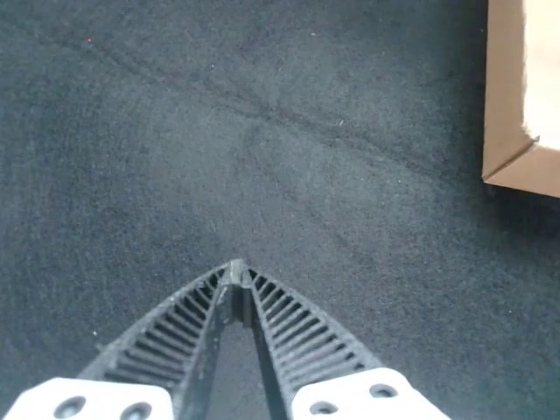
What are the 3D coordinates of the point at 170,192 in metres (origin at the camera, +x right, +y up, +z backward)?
(-0.070, 0.009, -0.248)

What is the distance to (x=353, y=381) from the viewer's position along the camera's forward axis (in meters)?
0.078

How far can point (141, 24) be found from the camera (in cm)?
31.1

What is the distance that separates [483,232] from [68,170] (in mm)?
262

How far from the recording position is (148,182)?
251 millimetres

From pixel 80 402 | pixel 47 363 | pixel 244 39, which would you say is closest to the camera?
pixel 80 402

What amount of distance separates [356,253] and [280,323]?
144 mm

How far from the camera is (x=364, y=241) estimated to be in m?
0.239

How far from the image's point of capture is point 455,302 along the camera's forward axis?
22.4 cm

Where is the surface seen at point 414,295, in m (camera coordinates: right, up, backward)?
(0.076, -0.050, -0.226)

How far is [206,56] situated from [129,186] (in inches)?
4.46

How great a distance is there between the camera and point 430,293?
0.742 ft

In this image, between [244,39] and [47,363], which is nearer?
[47,363]

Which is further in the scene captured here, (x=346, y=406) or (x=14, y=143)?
(x=14, y=143)

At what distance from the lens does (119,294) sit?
0.221m

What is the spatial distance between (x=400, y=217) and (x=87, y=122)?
0.706 feet

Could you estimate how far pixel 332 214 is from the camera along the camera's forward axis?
24.5 cm

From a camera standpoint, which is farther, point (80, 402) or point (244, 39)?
point (244, 39)

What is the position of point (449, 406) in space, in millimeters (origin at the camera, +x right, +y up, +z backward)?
(86, -102, -202)

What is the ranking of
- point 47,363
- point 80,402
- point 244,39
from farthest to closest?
point 244,39 > point 47,363 > point 80,402

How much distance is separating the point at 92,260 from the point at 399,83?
9.01 inches

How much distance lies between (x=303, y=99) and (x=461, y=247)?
0.140 metres

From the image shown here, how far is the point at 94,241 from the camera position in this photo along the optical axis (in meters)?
0.236
